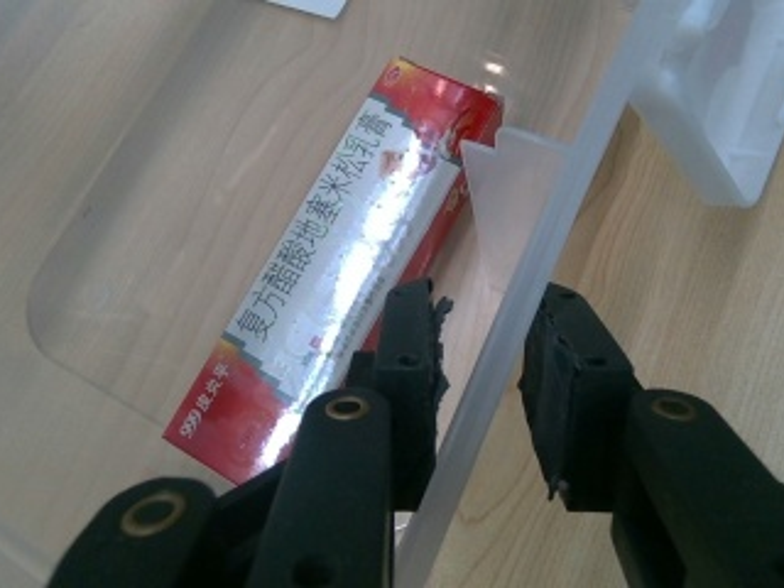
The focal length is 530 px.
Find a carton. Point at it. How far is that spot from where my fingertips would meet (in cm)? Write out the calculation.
Where the fingertips would meet: pixel (471, 329), depth ≈ 11.4 cm
Carton: pixel (361, 231), depth ≈ 16.5 cm
Ahead = object depth - fingertip depth = 16.5 - 11.4 = 5.1 cm
Right of the fingertips ≈ -3.0 cm
Down from the fingertips ≈ -2.7 cm
Distance = √(ahead² + right² + down²) = √(5.1² + (-3.0)² + (-2.7)²) = 6.5 cm
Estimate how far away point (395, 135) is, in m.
0.170
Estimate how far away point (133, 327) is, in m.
0.196
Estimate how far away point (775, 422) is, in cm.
16.2
